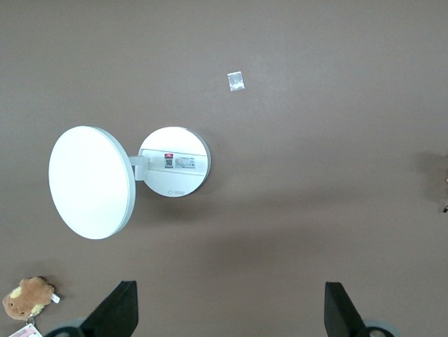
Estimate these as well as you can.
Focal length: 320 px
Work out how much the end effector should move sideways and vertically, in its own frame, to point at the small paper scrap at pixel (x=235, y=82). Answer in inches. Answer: left by 0.8 in; up by 6.9 in
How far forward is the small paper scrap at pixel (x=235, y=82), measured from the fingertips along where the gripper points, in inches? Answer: 15.5 in
